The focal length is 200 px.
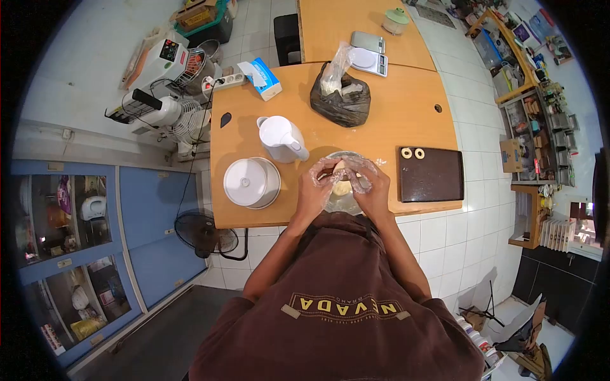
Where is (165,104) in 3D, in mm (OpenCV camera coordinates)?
(-825, -537, 798)

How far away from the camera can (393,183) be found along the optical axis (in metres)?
0.773

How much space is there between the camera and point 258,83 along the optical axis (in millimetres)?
669

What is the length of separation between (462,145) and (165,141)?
2.746 metres

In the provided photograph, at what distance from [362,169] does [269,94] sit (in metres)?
0.590

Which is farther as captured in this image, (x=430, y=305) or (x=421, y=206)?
(x=421, y=206)

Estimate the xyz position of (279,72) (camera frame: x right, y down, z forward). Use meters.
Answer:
(-0.142, -0.602, 0.793)

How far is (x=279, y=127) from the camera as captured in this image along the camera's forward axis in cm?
57.5

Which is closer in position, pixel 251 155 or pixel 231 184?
pixel 231 184

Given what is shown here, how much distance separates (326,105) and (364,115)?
0.157m

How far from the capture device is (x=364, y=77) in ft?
2.373

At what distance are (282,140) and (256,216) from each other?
1.209ft

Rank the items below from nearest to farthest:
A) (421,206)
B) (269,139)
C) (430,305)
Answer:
(430,305)
(269,139)
(421,206)

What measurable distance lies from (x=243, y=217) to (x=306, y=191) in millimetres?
506

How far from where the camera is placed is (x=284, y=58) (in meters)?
1.159

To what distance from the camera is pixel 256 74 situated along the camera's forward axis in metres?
0.663

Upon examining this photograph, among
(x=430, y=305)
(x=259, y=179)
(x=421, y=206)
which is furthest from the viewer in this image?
(x=421, y=206)

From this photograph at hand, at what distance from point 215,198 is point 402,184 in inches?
32.11

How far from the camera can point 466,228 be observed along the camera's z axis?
1.409m

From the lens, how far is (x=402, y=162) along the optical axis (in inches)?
29.61

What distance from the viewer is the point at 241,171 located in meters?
0.660

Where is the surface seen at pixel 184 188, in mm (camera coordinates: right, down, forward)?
(-814, -58, 1095)

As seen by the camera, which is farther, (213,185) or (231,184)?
(213,185)
